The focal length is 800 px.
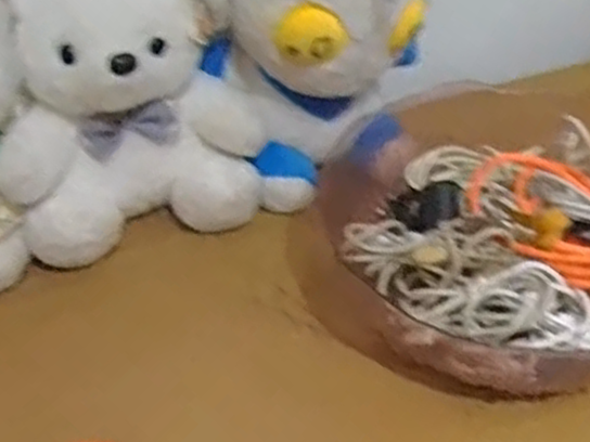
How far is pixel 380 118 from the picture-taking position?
0.611m

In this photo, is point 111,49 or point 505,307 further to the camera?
point 111,49

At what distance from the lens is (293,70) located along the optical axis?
54.1 cm

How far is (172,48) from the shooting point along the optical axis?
0.529 m

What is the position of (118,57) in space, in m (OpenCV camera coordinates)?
(-0.112, -0.104, 0.506)

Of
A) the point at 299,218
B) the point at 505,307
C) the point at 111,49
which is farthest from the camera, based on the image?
the point at 299,218

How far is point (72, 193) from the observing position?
1.808 ft

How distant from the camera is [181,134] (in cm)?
56.8

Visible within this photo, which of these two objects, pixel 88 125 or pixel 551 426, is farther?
pixel 88 125

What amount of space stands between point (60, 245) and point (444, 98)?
309mm

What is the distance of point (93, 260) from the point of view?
58.1 cm

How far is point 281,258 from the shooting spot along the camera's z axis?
60.7 centimetres

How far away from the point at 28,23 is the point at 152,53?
0.083m

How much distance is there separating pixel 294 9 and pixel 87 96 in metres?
0.147

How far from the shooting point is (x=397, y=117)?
613mm

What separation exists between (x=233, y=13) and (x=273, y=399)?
253 mm

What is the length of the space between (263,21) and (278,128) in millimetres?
98

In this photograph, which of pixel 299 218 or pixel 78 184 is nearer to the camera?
pixel 78 184

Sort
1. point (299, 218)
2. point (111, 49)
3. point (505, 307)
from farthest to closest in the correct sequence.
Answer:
point (299, 218) → point (111, 49) → point (505, 307)

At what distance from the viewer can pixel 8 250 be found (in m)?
0.551

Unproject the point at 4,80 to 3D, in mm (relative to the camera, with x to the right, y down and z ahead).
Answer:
(-186, -90, 511)

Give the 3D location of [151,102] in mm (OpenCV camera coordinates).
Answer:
(-99, -81, 545)

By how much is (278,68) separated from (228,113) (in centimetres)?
4.8
